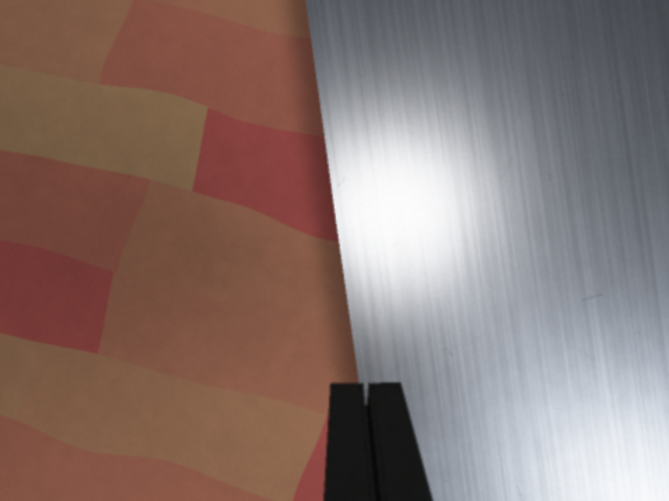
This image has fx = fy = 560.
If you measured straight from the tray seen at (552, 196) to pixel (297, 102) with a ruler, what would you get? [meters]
Roughly 0.079 meters.

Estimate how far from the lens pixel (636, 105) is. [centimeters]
Roughly 15.9 centimeters.

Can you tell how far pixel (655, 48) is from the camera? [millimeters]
Roughly 157 millimeters.

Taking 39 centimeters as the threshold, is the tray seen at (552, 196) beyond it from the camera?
No.

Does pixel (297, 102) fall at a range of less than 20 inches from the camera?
Yes.

